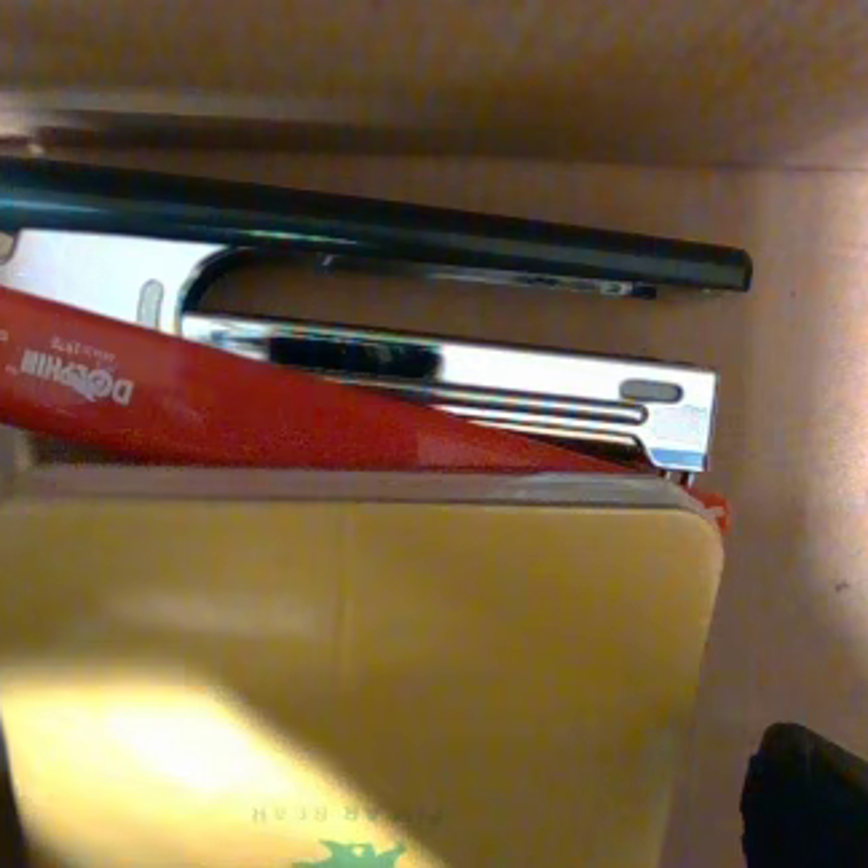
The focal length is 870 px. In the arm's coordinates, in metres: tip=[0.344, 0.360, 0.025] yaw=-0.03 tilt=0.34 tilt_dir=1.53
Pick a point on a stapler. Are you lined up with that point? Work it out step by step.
Stapler: at (132, 237)
Going straight down, the gripper lands at: (346, 797)
Gap right in the image ≈ -0.026 m
Gap up in the image ≈ 0.062 m
Image right, in the arm's axes = (cos(yaw), sin(yaw)) = (cos(-0.03), sin(-0.03)) = (1.000, -0.030)
Image up, in the arm's axes = (-sin(yaw), cos(yaw)) = (0.030, 1.000)
Move = gap right × image right + gap up × image up = -0.026 × (1.000, -0.030) + 0.062 × (0.030, 1.000) = (-0.024, 0.063) m
Target = tip + move = (0.344, 0.360) + (-0.024, 0.063) = (0.320, 0.423) m
Distance to move = √((-0.024)² + 0.063²) = 0.067 m
Lined up (within 0.02 m)? 0.067 ≥ 0.02, so no
